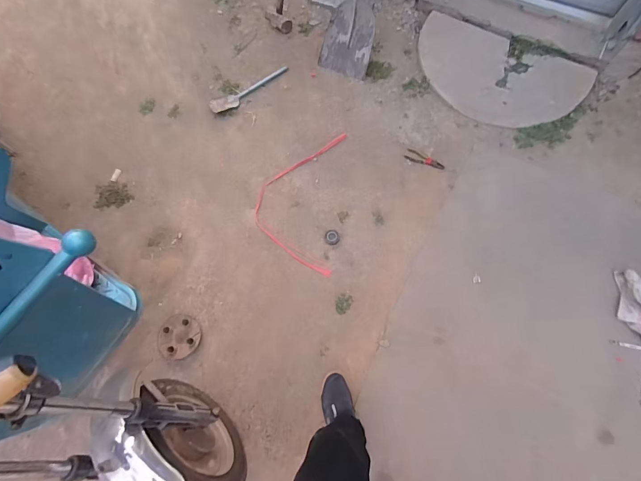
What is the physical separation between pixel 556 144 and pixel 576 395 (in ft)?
3.31

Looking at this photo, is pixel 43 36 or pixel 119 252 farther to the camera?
pixel 43 36

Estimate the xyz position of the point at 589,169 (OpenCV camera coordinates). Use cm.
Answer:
(118.4, -31.5, 145.5)

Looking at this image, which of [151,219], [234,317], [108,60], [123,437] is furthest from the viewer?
[108,60]

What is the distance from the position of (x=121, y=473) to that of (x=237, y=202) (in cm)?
92.6

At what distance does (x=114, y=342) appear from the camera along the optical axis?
987mm

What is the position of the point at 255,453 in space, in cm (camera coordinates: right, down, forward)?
(-20.8, 68.5, 111.4)

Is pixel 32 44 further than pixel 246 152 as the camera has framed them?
Yes

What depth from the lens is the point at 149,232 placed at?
1.39 metres

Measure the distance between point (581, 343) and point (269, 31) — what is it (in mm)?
1873

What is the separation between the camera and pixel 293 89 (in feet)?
5.04

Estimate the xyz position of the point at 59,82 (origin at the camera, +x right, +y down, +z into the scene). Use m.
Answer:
(-1.180, -0.718, 1.580)

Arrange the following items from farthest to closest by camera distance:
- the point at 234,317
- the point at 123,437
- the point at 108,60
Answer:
the point at 108,60
the point at 234,317
the point at 123,437

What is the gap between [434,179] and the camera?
1386 millimetres

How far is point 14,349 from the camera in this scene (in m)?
0.71

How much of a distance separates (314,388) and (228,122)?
1.14m

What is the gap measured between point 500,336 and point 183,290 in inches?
48.12

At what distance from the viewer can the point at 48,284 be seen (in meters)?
0.71

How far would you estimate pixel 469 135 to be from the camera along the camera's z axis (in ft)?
4.70

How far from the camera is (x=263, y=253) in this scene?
1.34 m

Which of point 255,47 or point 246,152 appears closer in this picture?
point 246,152

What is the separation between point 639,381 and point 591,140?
39.13 inches

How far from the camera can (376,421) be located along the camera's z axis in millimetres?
1122
